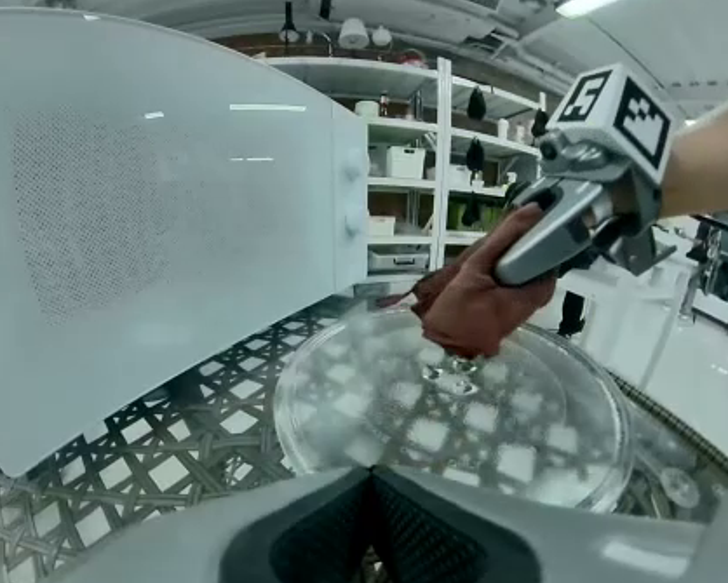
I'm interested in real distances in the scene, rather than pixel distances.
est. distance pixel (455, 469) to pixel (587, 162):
23.5 cm
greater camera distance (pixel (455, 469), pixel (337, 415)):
Pixel (337, 415)
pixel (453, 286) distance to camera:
19.9 cm
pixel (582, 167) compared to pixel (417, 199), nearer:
Pixel (582, 167)
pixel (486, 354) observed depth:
19.2 cm
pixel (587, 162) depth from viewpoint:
15.8 cm
